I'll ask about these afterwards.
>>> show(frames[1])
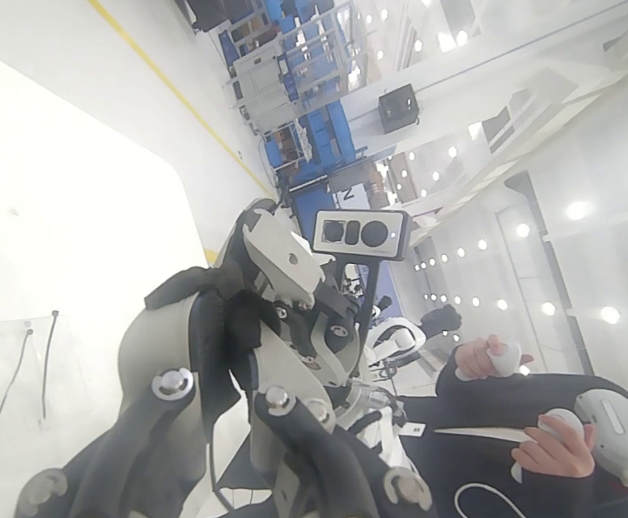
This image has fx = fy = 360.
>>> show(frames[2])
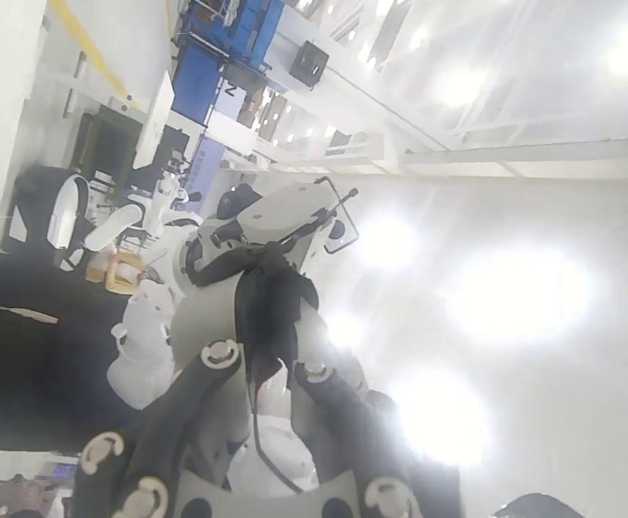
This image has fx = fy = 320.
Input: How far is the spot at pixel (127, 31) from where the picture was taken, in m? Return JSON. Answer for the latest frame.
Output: {"value_m": 3.01}
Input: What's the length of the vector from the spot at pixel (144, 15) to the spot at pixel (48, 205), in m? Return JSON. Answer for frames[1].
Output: {"value_m": 3.20}
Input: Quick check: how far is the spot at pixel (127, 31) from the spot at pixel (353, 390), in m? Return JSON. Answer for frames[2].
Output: {"value_m": 4.03}
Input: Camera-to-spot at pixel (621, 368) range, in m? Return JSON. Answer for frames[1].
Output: {"value_m": 5.80}
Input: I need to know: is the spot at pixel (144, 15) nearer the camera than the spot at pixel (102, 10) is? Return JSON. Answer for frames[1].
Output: {"value": false}
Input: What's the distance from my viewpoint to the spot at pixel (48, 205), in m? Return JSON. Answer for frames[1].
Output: {"value_m": 0.36}
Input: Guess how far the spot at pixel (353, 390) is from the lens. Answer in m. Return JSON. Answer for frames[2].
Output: {"value_m": 0.09}
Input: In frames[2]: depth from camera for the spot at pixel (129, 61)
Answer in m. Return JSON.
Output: {"value_m": 3.33}
